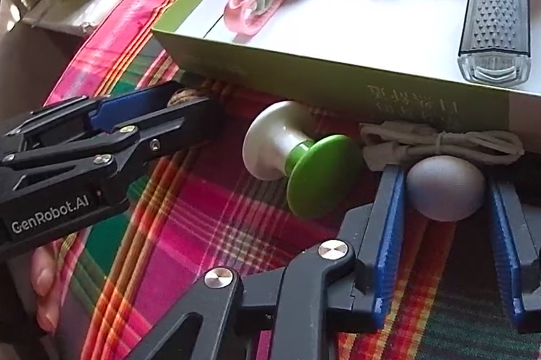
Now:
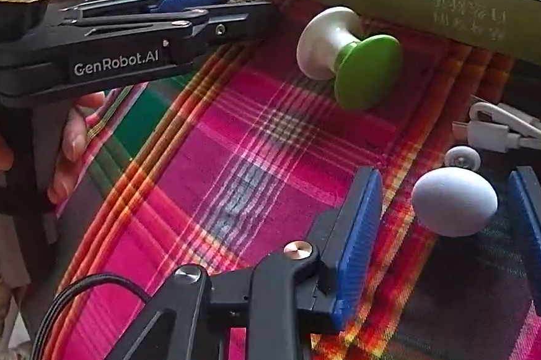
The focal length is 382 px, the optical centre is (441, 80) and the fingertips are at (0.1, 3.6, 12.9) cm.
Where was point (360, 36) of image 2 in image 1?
[307, 130]
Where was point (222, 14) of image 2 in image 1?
[155, 125]
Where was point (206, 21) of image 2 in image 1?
[137, 140]
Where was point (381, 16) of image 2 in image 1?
[323, 104]
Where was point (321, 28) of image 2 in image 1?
[264, 131]
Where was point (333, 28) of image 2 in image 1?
[277, 129]
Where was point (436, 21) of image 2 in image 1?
[381, 110]
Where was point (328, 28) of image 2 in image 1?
[271, 129]
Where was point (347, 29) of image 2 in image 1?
[292, 125]
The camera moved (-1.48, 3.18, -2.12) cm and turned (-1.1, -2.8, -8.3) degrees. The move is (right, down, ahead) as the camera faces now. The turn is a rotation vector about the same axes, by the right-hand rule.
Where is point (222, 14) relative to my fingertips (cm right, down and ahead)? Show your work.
Match in image 1: (155, 125)
Lens distortion: too large to triangulate
Depth by eye ≈ 15.2 cm
Right of the camera ≈ -10.0 cm
Down from the camera ≈ -3.0 cm
From the fingertips = (right, down, depth) − fingertips = (-10.0, -3.0, 15.2) − (0.1, 3.6, 12.9) = (-10.1, -6.6, 2.3) cm
Between the fingers? no
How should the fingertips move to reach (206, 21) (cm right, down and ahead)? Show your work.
Match in image 1: (137, 140)
Lens distortion: too large to triangulate
Depth by eye ≈ 13.6 cm
Right of the camera ≈ -9.8 cm
Down from the camera ≈ -2.5 cm
From the fingertips = (right, down, depth) − fingertips = (-9.8, -2.5, 13.6) − (0.1, 3.6, 12.9) = (-9.9, -6.1, 0.7) cm
Between the fingers? no
